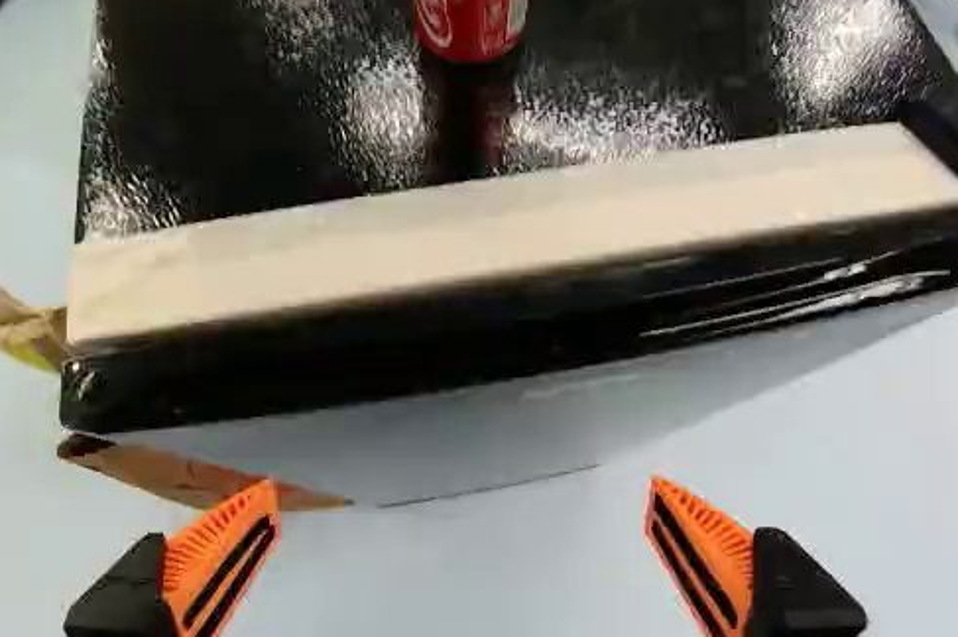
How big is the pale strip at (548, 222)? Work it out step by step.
Physical span ≈ 42.6 cm
Endpoints: (69, 296), (940, 162)
Span in pixels = sqrt((940 - 69)^2 + (296 - 162)^2) = 881 px
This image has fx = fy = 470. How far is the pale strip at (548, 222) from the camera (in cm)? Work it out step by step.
Depth = focal length * physical span / span in pixels = 470 * 42.6 / 881 = 22.7 cm
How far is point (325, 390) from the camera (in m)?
0.212
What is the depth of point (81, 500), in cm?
95.9
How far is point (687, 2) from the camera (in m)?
0.263
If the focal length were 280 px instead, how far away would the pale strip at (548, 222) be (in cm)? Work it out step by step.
Depth = focal length * physical span / span in pixels = 280 * 42.6 / 881 = 13.5 cm
